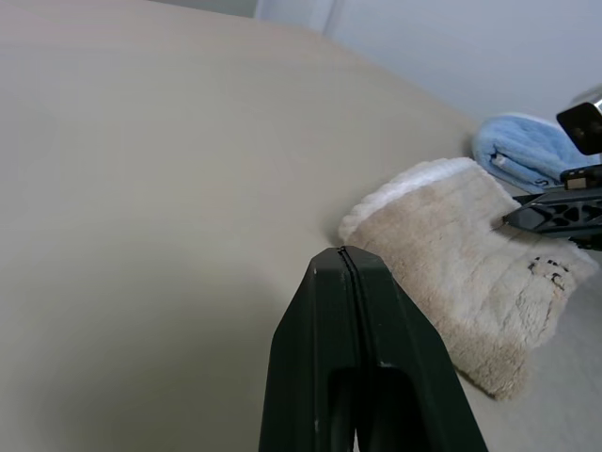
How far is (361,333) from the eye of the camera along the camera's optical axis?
6.3 cm

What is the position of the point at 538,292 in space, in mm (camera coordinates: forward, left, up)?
(190, -123, -33)

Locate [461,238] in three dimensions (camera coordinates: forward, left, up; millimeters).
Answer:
(204, -89, -6)

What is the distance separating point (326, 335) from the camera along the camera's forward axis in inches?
2.40

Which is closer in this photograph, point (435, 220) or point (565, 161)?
point (435, 220)

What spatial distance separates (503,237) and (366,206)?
0.087 meters

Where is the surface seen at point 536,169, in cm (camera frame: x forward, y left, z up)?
(44.0, -28.3, 7.0)

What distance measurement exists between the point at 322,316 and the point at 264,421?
19mm

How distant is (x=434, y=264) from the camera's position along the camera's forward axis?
0.185 m

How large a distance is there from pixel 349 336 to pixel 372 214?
0.145 meters

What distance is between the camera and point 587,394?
197 mm

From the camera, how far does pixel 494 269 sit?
19.6 centimetres

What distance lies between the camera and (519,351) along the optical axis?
0.171m

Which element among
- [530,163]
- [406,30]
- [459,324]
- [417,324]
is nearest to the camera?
[417,324]

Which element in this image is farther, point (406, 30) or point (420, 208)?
point (406, 30)

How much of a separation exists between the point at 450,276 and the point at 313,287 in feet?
0.440

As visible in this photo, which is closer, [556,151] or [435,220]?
[435,220]

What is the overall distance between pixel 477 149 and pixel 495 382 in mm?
355

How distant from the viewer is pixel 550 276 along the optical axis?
0.200 meters

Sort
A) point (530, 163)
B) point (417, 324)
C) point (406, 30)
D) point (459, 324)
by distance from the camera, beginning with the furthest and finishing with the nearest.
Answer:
point (406, 30), point (530, 163), point (459, 324), point (417, 324)

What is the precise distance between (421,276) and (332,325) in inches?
5.02

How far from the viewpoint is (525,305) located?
18.2cm

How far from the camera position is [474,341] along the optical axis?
0.169 m
